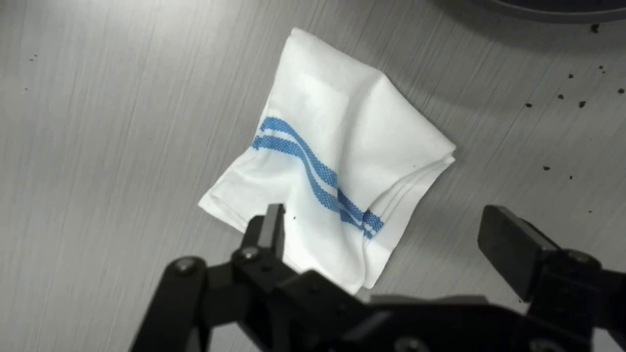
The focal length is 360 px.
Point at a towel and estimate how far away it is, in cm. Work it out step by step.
Position in the image: (346, 158)
Edge pixels: (259, 120), (410, 217)
Span in the image = √((410 − 259)² + (217 − 120)²) = 179 px
True span ≈ 13.7 cm
Depth = focal length × true span ÷ span in the image = 360 × 13.7 ÷ 179 = 27.6 cm
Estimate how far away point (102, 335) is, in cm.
34.5
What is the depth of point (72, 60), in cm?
25.9
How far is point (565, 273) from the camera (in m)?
0.108
